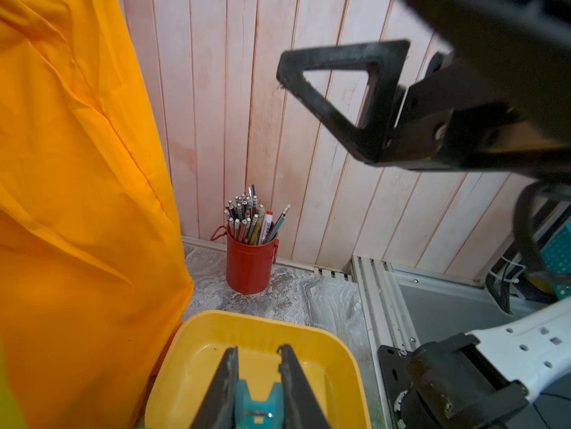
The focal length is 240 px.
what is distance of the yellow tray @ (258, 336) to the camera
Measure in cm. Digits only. 35.9
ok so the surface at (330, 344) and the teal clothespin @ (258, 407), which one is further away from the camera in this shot surface at (330, 344)
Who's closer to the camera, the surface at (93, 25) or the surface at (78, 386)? surface at (93, 25)
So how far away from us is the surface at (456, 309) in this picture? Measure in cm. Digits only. 52.1
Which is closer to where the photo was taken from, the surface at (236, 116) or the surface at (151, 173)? surface at (151, 173)
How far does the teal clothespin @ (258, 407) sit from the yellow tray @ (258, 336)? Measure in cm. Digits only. 31.4
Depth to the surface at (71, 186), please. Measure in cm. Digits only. 21.5
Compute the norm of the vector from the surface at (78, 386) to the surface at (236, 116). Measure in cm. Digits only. 45.4
